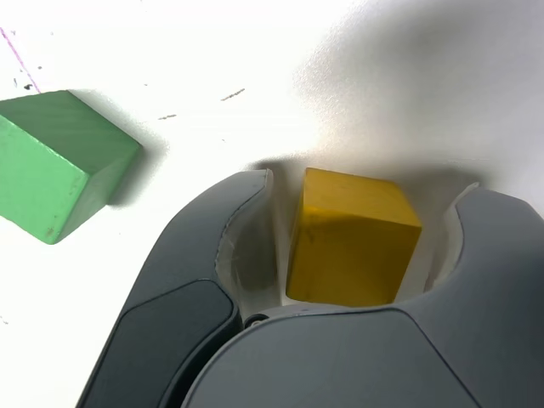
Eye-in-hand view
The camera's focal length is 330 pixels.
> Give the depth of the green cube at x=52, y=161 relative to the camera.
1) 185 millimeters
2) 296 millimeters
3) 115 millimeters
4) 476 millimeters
3
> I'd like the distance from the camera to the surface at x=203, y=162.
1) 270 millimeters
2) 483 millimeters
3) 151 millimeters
3
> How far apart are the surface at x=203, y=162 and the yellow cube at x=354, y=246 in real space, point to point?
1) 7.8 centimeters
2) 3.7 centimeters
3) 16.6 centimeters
1
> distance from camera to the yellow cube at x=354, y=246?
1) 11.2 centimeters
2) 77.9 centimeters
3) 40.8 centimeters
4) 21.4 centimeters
1
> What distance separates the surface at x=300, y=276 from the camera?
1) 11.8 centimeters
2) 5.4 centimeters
1
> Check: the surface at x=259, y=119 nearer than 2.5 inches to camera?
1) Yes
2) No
2
